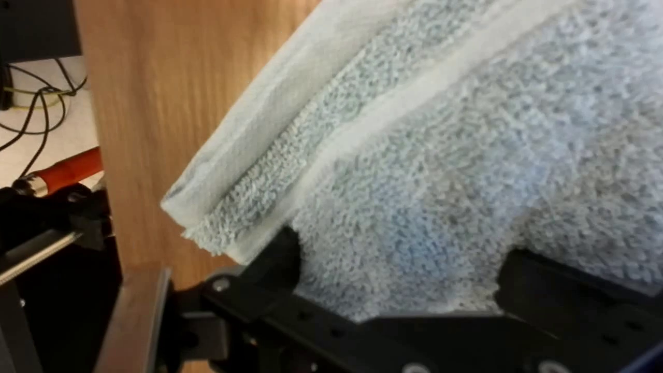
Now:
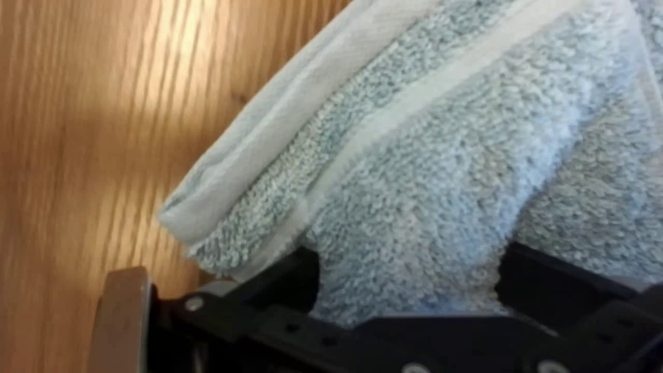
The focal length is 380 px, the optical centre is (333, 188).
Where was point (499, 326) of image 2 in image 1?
on the gripper
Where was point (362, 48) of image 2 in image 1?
moved
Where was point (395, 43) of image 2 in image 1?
moved
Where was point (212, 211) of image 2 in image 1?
moved
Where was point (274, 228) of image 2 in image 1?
moved
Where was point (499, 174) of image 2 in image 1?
moved
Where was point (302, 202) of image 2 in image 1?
moved
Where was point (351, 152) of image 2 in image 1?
moved
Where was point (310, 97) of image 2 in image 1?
moved
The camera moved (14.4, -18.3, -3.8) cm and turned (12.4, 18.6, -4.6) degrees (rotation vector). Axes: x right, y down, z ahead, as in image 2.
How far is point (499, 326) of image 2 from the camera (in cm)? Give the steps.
Same point in image 1: it moves with the camera, so can't triangulate
Estimated depth ≈ 9.0 cm
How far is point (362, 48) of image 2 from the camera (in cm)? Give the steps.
Same point in image 1: it moved, so can't triangulate
Estimated depth ≈ 11.9 cm
